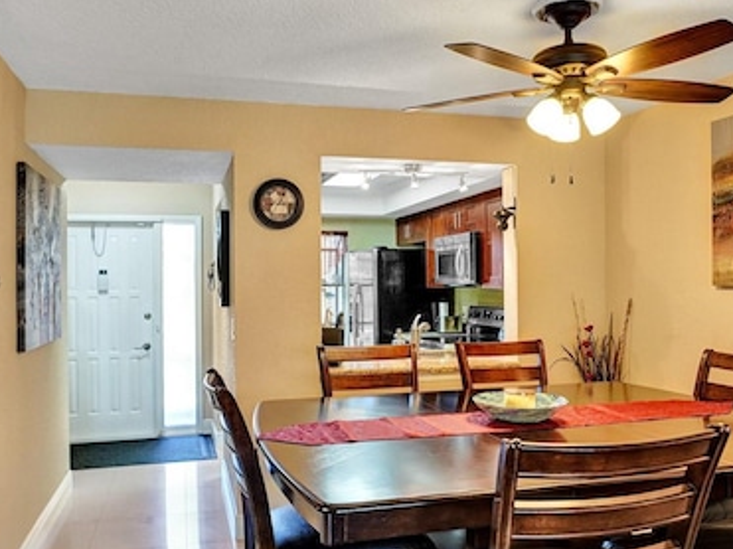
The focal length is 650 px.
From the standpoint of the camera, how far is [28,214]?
120 inches

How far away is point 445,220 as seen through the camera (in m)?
5.99

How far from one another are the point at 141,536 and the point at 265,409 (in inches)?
60.0

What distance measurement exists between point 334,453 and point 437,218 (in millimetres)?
4526

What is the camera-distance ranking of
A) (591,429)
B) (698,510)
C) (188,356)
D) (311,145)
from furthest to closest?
(188,356)
(311,145)
(591,429)
(698,510)

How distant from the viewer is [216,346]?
5308 mm

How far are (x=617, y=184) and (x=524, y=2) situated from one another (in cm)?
187

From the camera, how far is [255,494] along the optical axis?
5.78 feet

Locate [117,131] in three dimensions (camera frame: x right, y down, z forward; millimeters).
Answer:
(-1246, -717, 3303)

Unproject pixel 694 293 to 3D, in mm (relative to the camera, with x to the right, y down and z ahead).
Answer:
(1680, 97, 3297)

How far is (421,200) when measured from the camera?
5.97 metres

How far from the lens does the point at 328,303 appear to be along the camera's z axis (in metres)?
7.62

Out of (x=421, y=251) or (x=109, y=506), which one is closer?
(x=109, y=506)

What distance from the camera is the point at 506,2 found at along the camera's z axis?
2294 millimetres

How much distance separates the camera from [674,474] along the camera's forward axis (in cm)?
134

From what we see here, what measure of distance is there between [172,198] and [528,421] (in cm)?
431

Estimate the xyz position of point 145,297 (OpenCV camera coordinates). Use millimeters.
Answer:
(-1920, 201, 5702)

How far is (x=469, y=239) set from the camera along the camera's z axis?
17.0 feet

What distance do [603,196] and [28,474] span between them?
3.50 meters

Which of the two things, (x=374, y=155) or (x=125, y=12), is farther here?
(x=374, y=155)

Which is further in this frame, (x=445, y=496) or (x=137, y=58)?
(x=137, y=58)

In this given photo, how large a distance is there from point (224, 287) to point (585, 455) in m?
3.04

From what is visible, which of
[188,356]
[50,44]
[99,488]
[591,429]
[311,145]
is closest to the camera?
[591,429]
